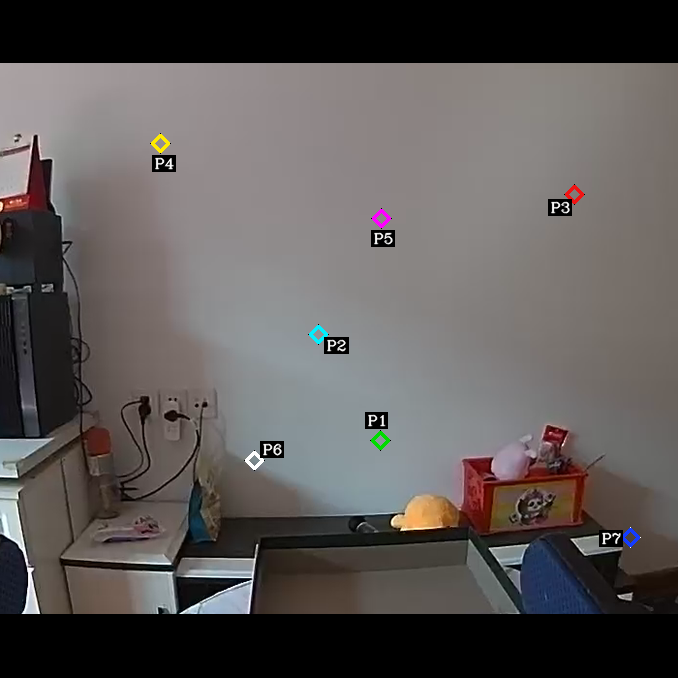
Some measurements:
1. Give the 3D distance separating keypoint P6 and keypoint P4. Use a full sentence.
Between keypoint P6 and keypoint P4, the distance is 0.97 m.
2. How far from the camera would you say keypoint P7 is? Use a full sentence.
The distance between the lens and keypoint P7 is 1.81 m.
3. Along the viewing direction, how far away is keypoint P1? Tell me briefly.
Keypoint P1 appears at a camera distance of 1.73 m.
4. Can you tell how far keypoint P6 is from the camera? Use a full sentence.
The distance between the lens and keypoint P6 is 1.70 m.
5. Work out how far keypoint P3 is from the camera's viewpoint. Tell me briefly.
The depth at keypoint P3 is 1.73 m.
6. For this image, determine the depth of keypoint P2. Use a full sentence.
From the look of it, keypoint P2 is 1.70 m from the camera.
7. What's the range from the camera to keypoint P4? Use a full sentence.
From the look of it, keypoint P4 is 1.64 m from the camera.
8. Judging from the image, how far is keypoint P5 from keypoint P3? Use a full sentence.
Keypoint P5 and keypoint P3 sit about 0.63 m from each other.
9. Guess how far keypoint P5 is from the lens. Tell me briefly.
The depth at keypoint P5 is 1.69 m.
